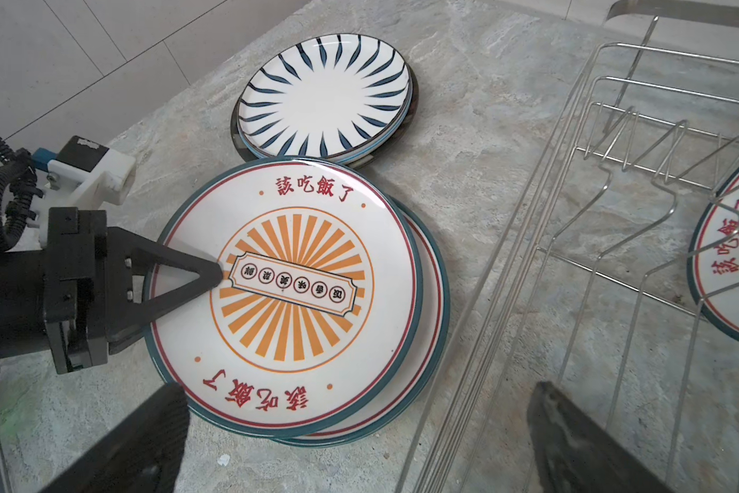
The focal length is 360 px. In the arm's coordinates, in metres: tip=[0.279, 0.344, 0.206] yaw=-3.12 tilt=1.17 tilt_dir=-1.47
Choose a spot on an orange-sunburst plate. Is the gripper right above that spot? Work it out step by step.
Orange-sunburst plate: pixel (292, 281)
Going straight down, the gripper lands at: (395, 471)
Gap right in the picture ≈ -0.068 m
Gap up in the picture ≈ 0.113 m
Picture right, in the arm's axes = (cos(yaw), sin(yaw)) = (cos(-3.12), sin(-3.12)) = (-1.000, -0.022)
Picture up, in the arm's axes = (-sin(yaw), cos(yaw)) = (0.022, -1.000)
Move = gap right × picture right + gap up × picture up = -0.068 × (-1.000, -0.022) + 0.113 × (0.022, -1.000) = (0.070, -0.112) m
New position = tip + move = (0.279, 0.344) + (0.070, -0.112) = (0.349, 0.232) m
Length of the move = √(0.070² + (-0.112)²) = 0.132 m
Lined up (within 0.02 m)? 0.132 ≥ 0.02, so no
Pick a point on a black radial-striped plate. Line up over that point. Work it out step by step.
Black radial-striped plate: pixel (324, 100)
Going straight down, the gripper lands at: (395, 471)
Gap right in the picture ≈ -0.049 m
Gap up in the picture ≈ 0.328 m
Picture right, in the arm's axes = (cos(yaw), sin(yaw)) = (cos(-3.12), sin(-3.12)) = (-1.000, -0.022)
Picture up, in the arm's axes = (-sin(yaw), cos(yaw)) = (0.022, -1.000)
Move = gap right × picture right + gap up × picture up = -0.049 × (-1.000, -0.022) + 0.328 × (0.022, -1.000) = (0.056, -0.327) m
New position = tip + move = (0.279, 0.344) + (0.056, -0.327) = (0.335, 0.017) m
Length of the move = √(0.056² + (-0.327)²) = 0.332 m
Already lined up (within 0.02 m)? 0.332 ≥ 0.02, so no
